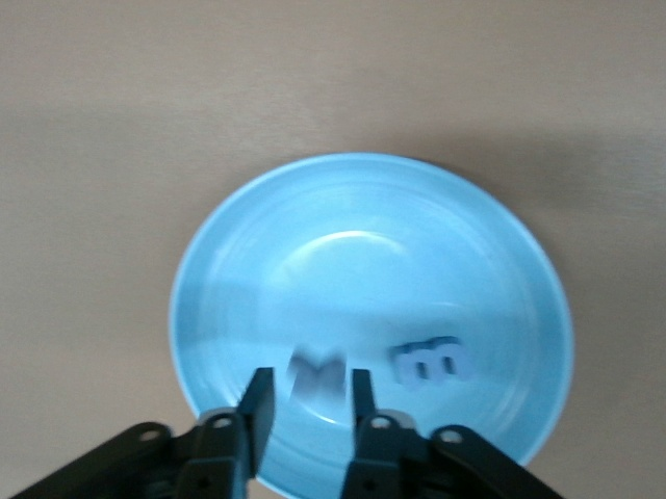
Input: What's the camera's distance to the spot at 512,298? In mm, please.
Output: 196 mm.
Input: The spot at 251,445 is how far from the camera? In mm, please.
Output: It's roughly 124 mm from the lens.
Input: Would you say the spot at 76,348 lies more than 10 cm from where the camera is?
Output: Yep
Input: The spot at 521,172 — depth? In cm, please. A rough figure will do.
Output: I'd say 19 cm.
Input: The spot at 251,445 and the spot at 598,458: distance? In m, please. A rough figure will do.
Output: roughly 0.20 m
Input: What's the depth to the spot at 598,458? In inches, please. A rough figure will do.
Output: Around 9 in.
